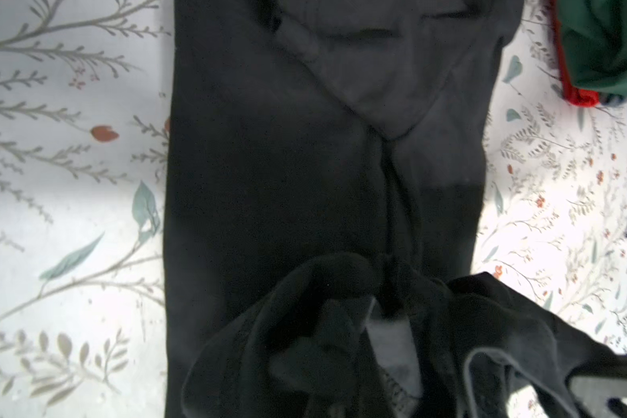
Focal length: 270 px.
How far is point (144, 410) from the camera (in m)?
0.145
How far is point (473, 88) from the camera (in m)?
0.189
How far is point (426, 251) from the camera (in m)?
0.195
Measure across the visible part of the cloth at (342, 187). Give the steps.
True size ≈ 21.1 cm
Opposite edges: (167, 180), (482, 193)
Size in the image = sqrt((482 - 167)^2 + (193 - 180)^2) = 315 px
